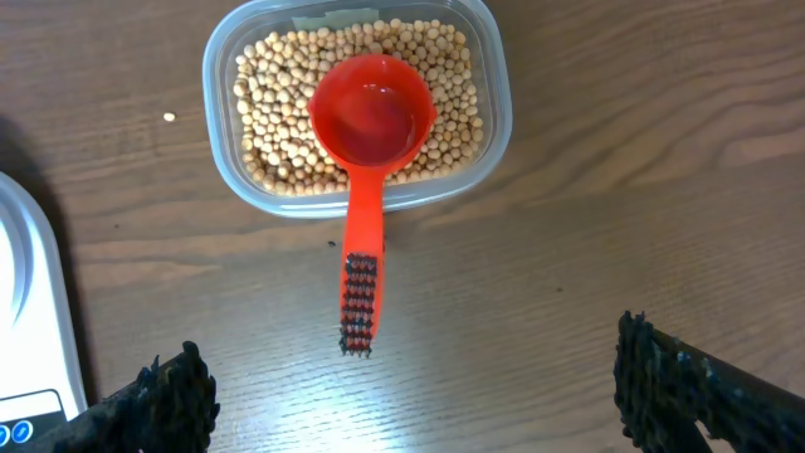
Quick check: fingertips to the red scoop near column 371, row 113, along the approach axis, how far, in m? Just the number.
0.157
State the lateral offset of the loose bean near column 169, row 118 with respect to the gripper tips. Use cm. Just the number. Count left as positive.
16.0
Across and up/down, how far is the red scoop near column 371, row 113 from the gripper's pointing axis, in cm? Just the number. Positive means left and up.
(1.6, 3.3)
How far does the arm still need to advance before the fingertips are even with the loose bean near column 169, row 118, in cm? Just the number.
21.3
